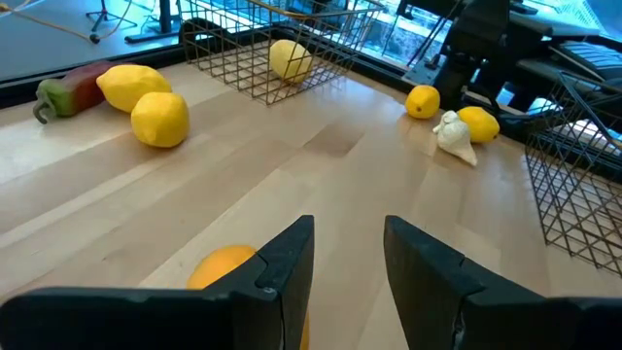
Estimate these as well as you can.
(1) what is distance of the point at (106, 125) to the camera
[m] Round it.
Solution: roughly 0.31 m
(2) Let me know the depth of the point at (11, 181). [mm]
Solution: roughly 236 mm
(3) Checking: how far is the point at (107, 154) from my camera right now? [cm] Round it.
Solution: roughly 28 cm
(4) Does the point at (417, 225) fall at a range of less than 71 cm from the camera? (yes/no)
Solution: yes
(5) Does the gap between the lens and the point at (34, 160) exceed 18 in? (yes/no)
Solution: no
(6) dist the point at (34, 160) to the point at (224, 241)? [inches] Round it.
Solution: roughly 7 in
